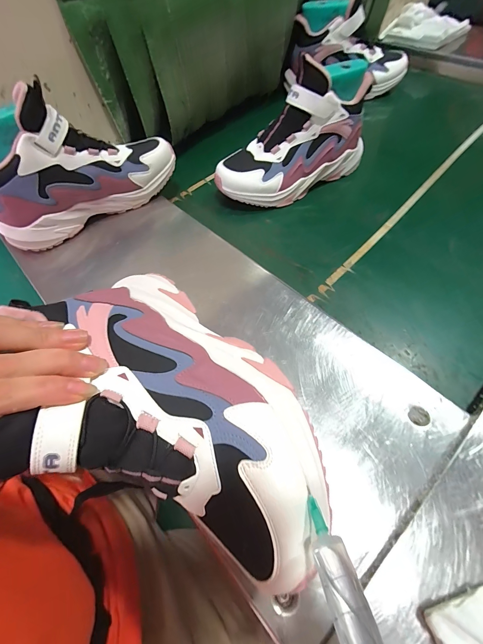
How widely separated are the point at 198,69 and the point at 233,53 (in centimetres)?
8.9

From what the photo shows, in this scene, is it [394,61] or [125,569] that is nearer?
[125,569]

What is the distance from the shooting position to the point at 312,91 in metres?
0.418

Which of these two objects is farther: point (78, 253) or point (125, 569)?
point (78, 253)

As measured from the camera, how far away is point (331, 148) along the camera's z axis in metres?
0.478

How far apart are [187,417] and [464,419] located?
0.252 m

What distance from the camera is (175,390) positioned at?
0.193 metres

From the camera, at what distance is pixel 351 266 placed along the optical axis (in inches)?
16.54

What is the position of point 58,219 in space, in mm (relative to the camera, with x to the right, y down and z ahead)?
(-261, -146, 417)

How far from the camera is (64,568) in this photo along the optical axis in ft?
0.746

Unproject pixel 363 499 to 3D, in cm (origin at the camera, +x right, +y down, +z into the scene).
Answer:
(10.0, 14.5, 23.9)

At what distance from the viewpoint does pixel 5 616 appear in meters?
0.173

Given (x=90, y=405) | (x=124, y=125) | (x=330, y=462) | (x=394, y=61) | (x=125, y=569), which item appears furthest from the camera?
(x=394, y=61)

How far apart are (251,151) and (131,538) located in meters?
0.568

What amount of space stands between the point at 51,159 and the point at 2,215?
101 millimetres

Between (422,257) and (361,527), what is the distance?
35.7 centimetres

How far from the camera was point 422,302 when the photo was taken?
37.8 cm

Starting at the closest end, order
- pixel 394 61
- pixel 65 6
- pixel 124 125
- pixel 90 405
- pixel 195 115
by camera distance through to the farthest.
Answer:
pixel 90 405, pixel 65 6, pixel 124 125, pixel 195 115, pixel 394 61

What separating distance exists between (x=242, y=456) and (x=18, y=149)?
43.0cm

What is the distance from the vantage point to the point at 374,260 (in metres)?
0.421

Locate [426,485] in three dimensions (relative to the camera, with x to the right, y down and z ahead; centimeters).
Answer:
(15.1, 13.4, 23.9)

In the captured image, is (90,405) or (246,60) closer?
(90,405)

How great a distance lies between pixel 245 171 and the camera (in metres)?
0.461
